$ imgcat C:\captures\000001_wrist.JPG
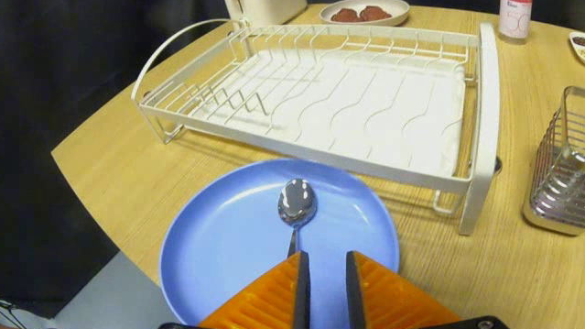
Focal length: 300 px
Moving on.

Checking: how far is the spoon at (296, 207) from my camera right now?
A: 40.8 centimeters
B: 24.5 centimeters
B
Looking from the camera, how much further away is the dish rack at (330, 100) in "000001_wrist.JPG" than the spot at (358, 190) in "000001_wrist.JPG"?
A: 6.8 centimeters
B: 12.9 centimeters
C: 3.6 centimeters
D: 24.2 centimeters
B
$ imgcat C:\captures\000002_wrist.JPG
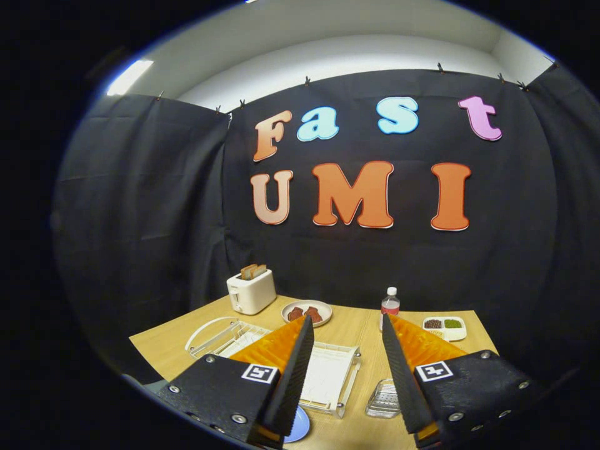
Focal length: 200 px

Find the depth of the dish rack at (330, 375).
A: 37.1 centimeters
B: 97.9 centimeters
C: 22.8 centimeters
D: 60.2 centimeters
A
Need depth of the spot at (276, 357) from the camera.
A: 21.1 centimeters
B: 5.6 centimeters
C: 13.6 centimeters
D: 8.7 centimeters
D
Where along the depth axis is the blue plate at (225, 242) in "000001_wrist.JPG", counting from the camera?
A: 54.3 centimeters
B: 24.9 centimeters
B
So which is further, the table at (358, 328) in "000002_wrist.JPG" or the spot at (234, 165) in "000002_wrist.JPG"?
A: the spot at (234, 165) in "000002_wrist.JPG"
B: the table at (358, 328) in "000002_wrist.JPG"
A
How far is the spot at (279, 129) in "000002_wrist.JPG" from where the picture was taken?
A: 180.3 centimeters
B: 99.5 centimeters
B
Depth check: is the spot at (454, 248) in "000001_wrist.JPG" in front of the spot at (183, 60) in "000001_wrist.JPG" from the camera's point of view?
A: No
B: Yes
B
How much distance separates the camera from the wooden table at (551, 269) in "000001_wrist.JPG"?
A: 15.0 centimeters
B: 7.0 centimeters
A
